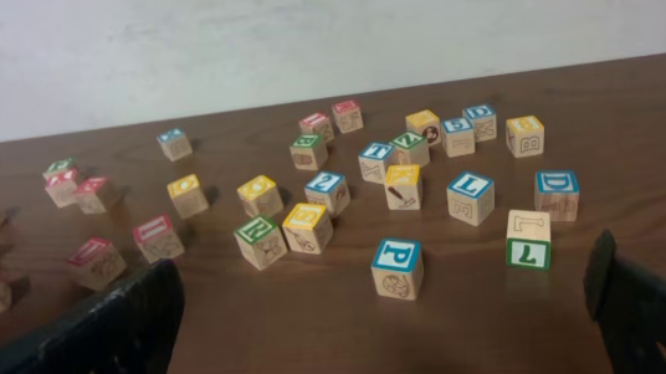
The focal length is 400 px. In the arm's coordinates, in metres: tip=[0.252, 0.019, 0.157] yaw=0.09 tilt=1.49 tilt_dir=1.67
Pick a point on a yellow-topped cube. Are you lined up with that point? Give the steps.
Yellow-topped cube: at (306, 224)
Spot straight below the gripper: below the image
Offset right in the image ≈ -0.087 m
Offset up in the image ≈ 0.196 m
Image right, in the arm's axes = (cos(yaw), sin(yaw)) = (cos(0.09), sin(0.09)) = (0.996, 0.090)
Image up, in the arm's axes = (-sin(yaw), cos(yaw)) = (-0.090, 0.996)
Move = offset right × image right + offset up × image up = -0.087 × (0.996, 0.090) + 0.196 × (-0.090, 0.996) = (-0.104, 0.187) m
New position = tip + move = (0.252, 0.019) + (-0.104, 0.187) = (0.148, 0.206) m
Length of the move = √((-0.104)² + 0.187²) = 0.214 m
Lined up (within 0.02 m)? 0.214 ≥ 0.02, so no
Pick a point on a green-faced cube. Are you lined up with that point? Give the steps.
Green-faced cube: at (259, 236)
Spot straight below the gripper: below the image
Offset right in the image ≈ -0.125 m
Offset up in the image ≈ 0.187 m
Image right, in the arm's axes = (cos(yaw), sin(yaw)) = (cos(0.09), sin(0.09)) = (0.996, 0.090)
Image up, in the arm's axes = (-sin(yaw), cos(yaw)) = (-0.090, 0.996)
Move = offset right × image right + offset up × image up = -0.125 × (0.996, 0.090) + 0.187 × (-0.090, 0.996) = (-0.141, 0.175) m
New position = tip + move = (0.252, 0.019) + (-0.141, 0.175) = (0.111, 0.194) m
Length of the move = √((-0.141)² + 0.175²) = 0.225 m
Lined up (within 0.02 m)? 0.225 ≥ 0.02, so no
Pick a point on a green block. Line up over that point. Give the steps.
Green block: at (527, 251)
Spot straight below the gripper: below the image
Offset right in the image ≈ 0.080 m
Offset up in the image ≈ 0.151 m
Image right, in the arm's axes = (cos(yaw), sin(yaw)) = (cos(0.09), sin(0.09)) = (0.996, 0.090)
Image up, in the arm's axes = (-sin(yaw), cos(yaw)) = (-0.090, 0.996)
Move = offset right × image right + offset up × image up = 0.080 × (0.996, 0.090) + 0.151 × (-0.090, 0.996) = (0.066, 0.158) m
New position = tip + move = (0.252, 0.019) + (0.066, 0.158) = (0.318, 0.177) m
Length of the move = √(0.066² + 0.158²) = 0.171 m
Lined up before the move (within 0.02 m)? 0.171 ≥ 0.02, so no
